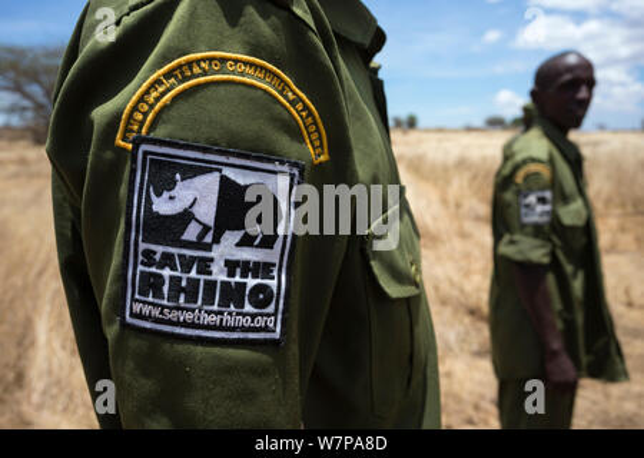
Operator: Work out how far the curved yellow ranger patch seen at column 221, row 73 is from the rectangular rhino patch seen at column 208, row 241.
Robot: 9.1 centimetres or so.
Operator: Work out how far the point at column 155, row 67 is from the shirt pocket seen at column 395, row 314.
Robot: 22.0 centimetres or so.
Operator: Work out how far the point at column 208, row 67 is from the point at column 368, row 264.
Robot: 15.9 centimetres or so.
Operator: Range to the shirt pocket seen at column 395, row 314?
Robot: Estimated at 55.6 centimetres.
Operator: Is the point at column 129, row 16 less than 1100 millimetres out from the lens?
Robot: yes
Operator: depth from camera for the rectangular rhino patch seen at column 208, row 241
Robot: Maybe 45.9 centimetres.
